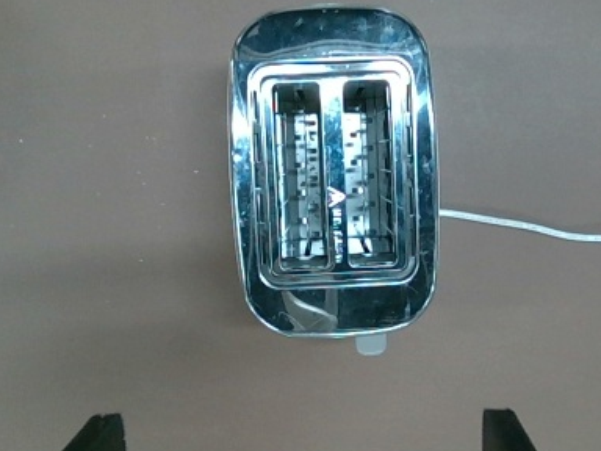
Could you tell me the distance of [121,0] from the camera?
0.618 meters

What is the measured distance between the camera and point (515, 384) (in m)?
0.645

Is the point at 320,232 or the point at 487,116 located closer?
the point at 320,232

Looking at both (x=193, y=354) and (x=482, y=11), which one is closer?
(x=482, y=11)

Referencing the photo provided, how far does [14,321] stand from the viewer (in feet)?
2.161

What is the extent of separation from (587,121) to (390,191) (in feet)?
0.926

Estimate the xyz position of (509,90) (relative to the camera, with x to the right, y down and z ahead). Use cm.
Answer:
(21.7, -14.1, 60.9)

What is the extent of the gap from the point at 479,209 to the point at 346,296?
23.8 centimetres

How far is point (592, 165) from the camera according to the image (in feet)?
2.015

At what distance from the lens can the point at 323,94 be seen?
443 millimetres

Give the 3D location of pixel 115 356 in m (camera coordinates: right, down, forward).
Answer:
(-0.195, 0.137, 0.660)

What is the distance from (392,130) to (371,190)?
0.061 meters

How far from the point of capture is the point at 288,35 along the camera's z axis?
43.6cm

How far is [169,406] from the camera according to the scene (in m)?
0.665

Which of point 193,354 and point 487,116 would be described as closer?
point 487,116

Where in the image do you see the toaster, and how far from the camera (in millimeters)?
(334, 191), 450 millimeters

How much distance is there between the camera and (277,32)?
437 mm

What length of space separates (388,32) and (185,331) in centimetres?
38.3
